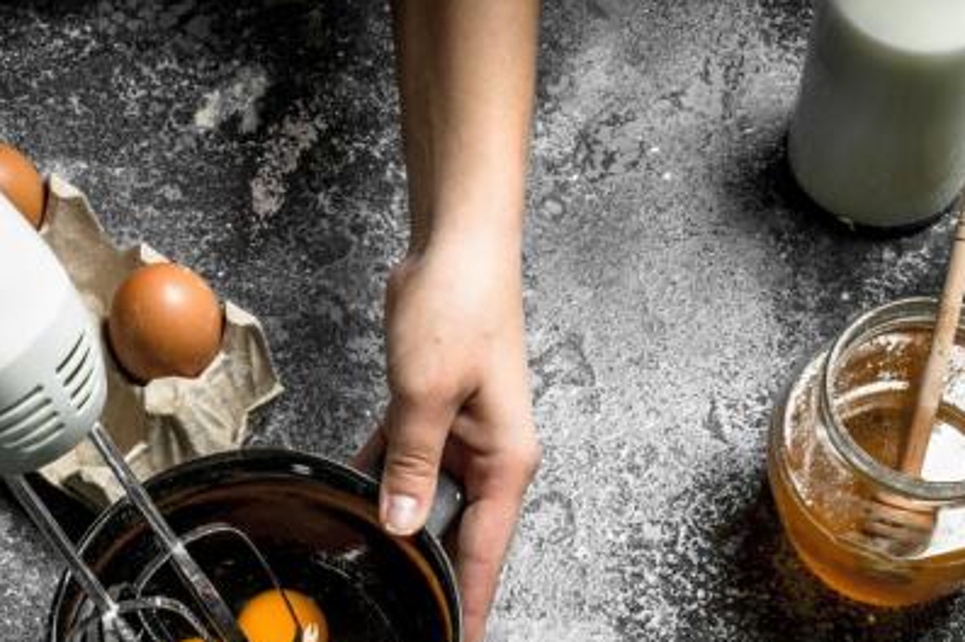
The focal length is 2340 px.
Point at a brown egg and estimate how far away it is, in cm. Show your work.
Position in the image: (164, 324)
Opposite edges: (156, 378), (176, 266)
Size in the image = √((176 − 156)² + (378 − 266)²) = 114 px
True size ≈ 4.6 cm
Depth = focal length × true size / size in the image = 2340 × 4.6 / 114 = 94.4 cm
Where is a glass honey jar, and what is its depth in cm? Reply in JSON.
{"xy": [868, 441], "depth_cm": 95.0}
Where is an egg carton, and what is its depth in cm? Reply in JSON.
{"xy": [96, 278], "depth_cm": 100.2}
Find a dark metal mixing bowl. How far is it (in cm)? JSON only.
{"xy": [280, 533], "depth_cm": 93.1}
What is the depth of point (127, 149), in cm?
103.6
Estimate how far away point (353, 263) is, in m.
1.02
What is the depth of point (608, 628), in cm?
96.7
